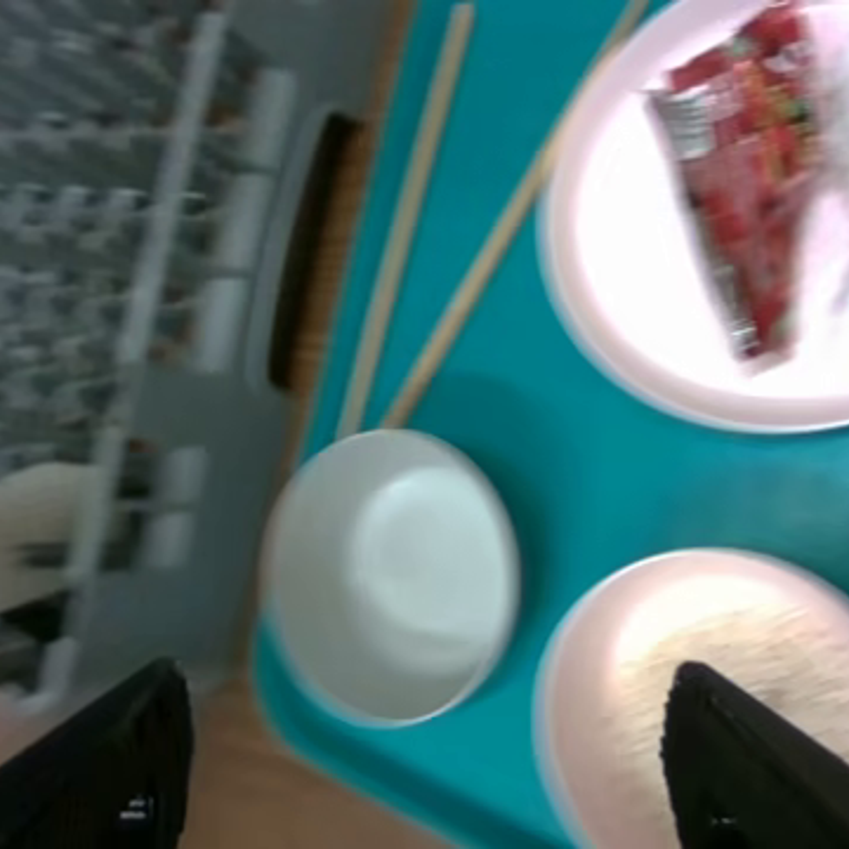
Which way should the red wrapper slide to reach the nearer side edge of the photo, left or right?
Right.
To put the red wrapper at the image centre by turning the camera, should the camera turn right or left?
Right.
